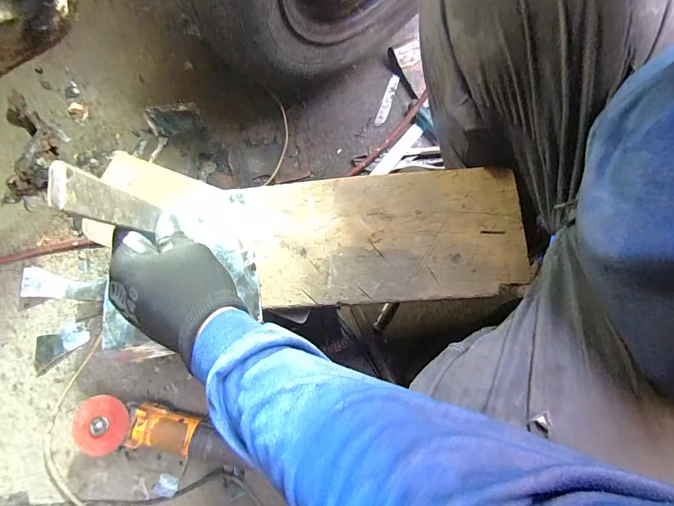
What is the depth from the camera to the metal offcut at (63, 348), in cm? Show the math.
Opposite edges: (34, 366), (87, 328)
Real span parallel to the image plane ≈ 12.3 cm
Apparent span = √((87 − 34)² + (366 − 328)²) = 65 px
Focal length ≈ 350 px
Distance from the camera = focal length × real span / apparent span = 350 × 12.3 / 65 = 66.2 cm
